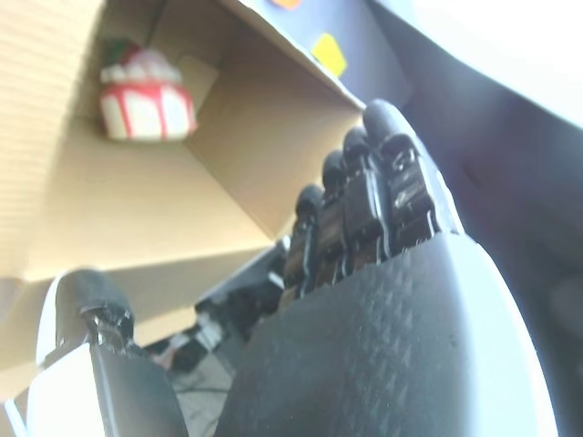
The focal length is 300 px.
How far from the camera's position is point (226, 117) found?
0.318 metres

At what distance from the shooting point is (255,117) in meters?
0.301

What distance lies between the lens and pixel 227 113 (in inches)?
12.49
